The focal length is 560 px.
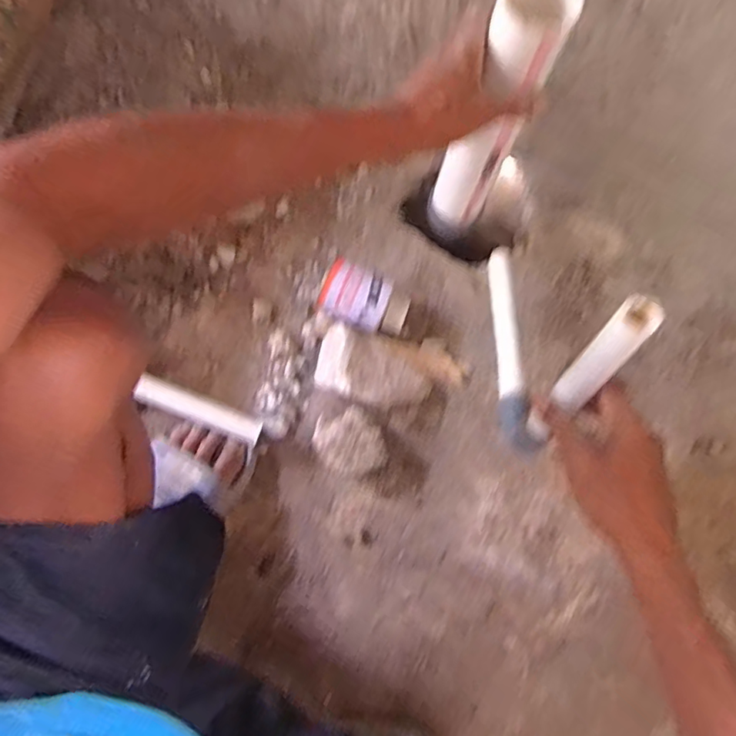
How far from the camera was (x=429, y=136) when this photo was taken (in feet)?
1.384

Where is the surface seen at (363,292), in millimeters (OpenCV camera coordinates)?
(-5, -88, 652)

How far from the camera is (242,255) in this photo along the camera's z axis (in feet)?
2.356

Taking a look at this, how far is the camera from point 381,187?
2.394ft

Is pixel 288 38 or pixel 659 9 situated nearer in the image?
pixel 659 9

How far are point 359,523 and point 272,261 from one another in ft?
1.128

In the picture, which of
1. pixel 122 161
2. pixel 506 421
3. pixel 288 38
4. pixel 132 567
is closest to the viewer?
pixel 122 161

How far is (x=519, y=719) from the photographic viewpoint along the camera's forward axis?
62.4 centimetres

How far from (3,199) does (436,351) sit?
526 millimetres

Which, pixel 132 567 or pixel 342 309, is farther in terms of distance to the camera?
pixel 342 309

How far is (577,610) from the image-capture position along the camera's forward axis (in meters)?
0.648

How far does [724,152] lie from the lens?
509mm

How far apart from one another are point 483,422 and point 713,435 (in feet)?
0.945

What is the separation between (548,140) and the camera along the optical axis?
1.950 feet

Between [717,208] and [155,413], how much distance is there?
2.147ft

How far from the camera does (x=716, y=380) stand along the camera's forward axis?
2.320 ft

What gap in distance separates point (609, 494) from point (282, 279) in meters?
0.475

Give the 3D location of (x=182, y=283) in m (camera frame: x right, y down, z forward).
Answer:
(-0.234, -0.106, 0.707)

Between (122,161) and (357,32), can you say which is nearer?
(122,161)

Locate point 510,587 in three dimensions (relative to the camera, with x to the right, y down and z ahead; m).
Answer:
(0.165, 0.253, 0.650)

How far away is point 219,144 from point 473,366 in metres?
0.461

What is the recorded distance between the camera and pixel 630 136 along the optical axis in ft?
1.762

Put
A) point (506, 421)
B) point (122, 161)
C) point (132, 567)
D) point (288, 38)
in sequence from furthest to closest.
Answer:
point (288, 38) → point (506, 421) → point (132, 567) → point (122, 161)
